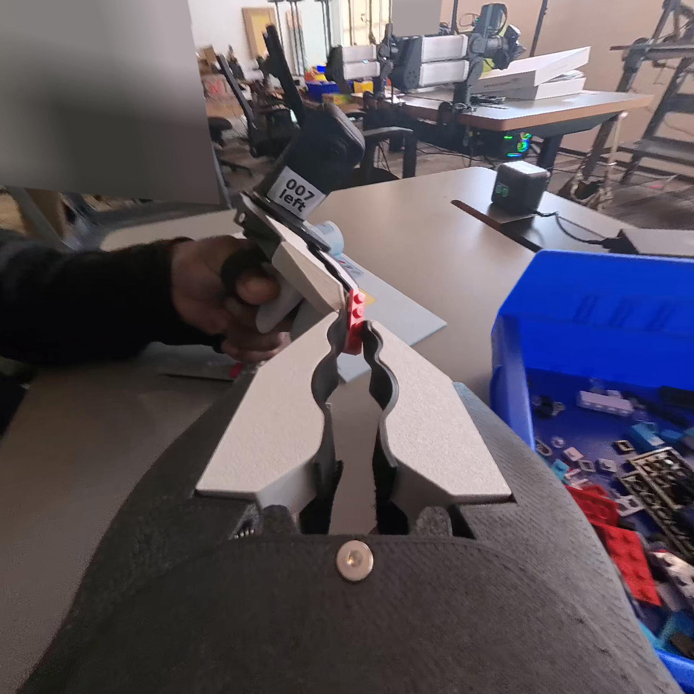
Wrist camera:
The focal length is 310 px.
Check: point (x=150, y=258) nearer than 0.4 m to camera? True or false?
true
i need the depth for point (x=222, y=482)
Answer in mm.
66 mm
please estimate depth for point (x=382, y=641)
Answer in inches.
1.7 in
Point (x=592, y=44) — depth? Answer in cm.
300.5 cm
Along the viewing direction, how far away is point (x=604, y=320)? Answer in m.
0.223 m
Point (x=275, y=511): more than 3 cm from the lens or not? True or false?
true
